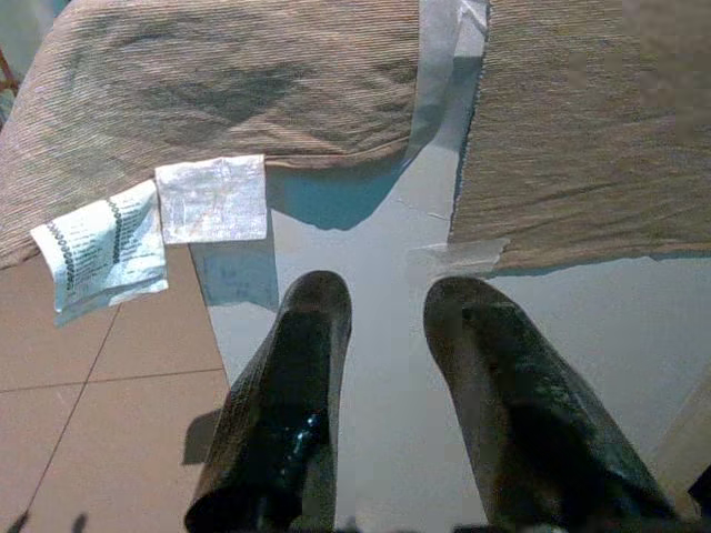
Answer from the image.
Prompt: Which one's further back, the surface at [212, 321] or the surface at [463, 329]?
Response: the surface at [212, 321]

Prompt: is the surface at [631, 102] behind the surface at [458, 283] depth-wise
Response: yes

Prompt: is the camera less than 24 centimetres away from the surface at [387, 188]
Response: no

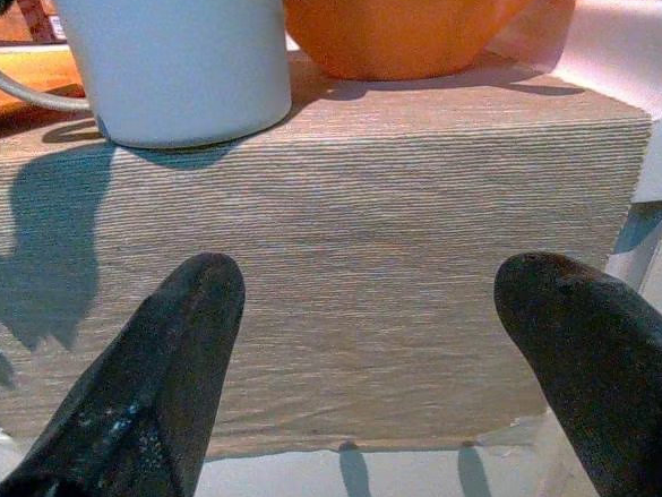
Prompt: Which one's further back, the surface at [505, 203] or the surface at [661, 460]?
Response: the surface at [505, 203]

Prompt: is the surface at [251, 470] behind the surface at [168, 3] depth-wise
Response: yes

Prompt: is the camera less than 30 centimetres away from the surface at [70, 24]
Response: yes

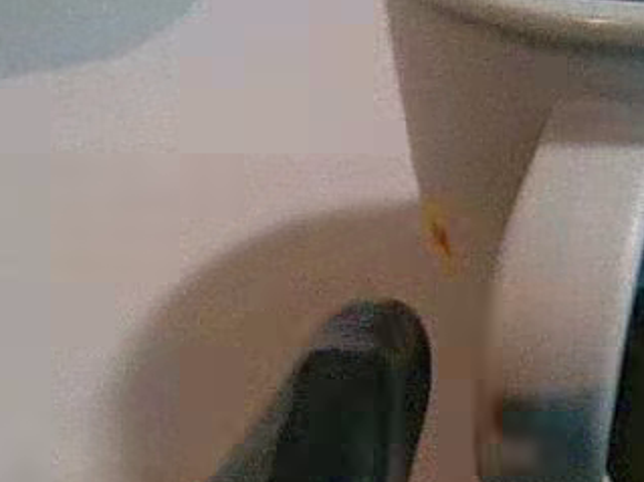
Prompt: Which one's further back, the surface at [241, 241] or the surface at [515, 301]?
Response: the surface at [241, 241]

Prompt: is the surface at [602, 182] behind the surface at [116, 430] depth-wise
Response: no

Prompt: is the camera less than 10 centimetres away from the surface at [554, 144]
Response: yes

